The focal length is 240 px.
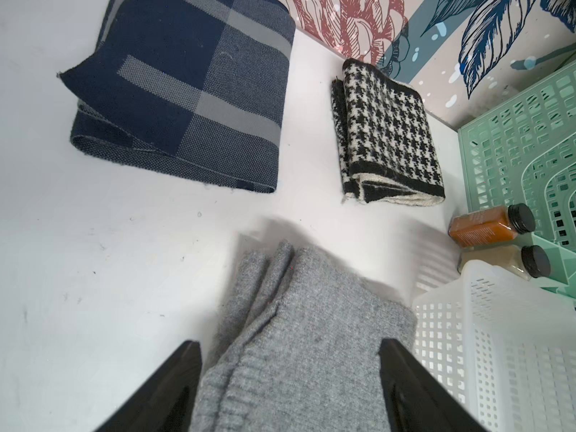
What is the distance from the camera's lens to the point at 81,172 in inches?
9.37

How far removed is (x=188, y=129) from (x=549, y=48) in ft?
2.114

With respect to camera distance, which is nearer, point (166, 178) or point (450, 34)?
point (166, 178)

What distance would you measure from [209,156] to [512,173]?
51.4cm

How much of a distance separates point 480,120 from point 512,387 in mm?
460

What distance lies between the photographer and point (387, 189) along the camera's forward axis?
365 millimetres

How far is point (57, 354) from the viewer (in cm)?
19.9

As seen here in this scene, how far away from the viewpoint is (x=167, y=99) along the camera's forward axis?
0.270 meters

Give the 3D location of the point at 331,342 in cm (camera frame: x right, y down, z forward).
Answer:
(4.4, 11.9, 24.5)

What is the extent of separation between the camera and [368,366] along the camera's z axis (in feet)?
0.832

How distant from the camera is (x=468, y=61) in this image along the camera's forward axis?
0.469m

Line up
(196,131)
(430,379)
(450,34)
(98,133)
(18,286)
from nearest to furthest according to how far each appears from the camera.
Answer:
(430,379)
(18,286)
(98,133)
(196,131)
(450,34)

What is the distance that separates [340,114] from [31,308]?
1.347ft

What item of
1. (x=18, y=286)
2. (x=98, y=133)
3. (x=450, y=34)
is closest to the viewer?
(x=18, y=286)

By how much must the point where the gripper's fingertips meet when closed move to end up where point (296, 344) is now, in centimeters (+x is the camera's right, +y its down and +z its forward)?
(0.6, 6.3, 13.1)

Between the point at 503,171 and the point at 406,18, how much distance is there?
0.317 meters

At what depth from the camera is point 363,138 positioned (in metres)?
0.341

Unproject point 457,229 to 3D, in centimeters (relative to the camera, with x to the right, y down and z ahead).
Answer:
(29.9, 2.2, 42.1)

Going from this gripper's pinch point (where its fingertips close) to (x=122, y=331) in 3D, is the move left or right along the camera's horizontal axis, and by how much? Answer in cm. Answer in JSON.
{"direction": "left", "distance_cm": 14.9}

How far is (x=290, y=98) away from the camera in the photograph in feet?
1.216

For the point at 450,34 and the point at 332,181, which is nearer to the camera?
the point at 332,181

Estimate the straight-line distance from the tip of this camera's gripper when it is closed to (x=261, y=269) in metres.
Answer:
0.163

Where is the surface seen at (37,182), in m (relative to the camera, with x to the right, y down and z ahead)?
(-0.227, -0.029, 0.223)

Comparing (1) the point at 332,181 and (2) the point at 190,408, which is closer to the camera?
(2) the point at 190,408

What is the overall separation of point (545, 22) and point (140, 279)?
0.706 meters

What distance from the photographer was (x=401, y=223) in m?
0.394

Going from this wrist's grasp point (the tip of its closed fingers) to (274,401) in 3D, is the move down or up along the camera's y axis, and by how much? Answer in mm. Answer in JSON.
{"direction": "down", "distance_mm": 99}
